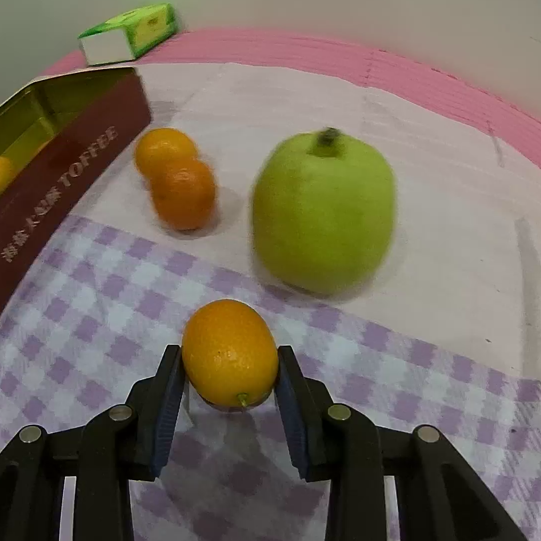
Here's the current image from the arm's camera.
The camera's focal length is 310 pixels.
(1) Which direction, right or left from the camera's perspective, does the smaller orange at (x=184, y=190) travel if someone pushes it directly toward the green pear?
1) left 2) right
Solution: 2)
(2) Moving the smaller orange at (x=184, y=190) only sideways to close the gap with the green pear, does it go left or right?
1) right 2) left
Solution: 1)
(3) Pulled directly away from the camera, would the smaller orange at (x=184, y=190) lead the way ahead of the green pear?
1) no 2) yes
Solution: 2)
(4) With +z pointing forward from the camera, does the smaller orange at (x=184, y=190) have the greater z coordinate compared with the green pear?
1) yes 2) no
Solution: 1)
